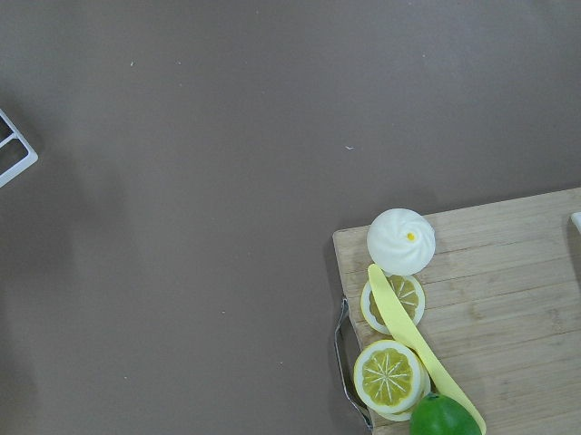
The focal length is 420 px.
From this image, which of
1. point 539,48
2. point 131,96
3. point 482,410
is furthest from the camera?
point 539,48

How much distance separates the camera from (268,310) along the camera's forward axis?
38.8cm

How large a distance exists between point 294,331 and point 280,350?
2.1 cm

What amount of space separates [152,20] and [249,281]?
284 mm

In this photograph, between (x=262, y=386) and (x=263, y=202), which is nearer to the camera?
(x=262, y=386)

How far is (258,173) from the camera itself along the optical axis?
0.410 m

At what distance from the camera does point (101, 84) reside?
41.6 centimetres

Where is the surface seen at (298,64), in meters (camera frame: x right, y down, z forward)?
(0.007, -0.159, 0.433)

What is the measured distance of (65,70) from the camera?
0.417 metres

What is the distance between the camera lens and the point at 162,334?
379mm

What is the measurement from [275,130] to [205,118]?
0.070m

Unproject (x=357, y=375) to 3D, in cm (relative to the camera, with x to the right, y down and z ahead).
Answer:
(5.5, 12.9, 35.1)

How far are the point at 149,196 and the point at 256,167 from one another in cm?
10.5

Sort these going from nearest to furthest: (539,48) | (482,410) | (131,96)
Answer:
(482,410), (131,96), (539,48)

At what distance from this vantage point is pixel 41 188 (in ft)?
1.297

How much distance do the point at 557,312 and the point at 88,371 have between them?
0.427 metres

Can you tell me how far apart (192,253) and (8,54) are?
0.273 m

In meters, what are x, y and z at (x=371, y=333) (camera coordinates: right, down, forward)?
(0.071, 0.100, 0.374)

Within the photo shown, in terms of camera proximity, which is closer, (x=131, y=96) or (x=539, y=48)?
(x=131, y=96)

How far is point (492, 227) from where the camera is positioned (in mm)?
400

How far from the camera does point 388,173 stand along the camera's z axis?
16.48 inches

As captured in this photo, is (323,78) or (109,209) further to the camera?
(323,78)

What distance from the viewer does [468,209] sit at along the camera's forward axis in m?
0.402
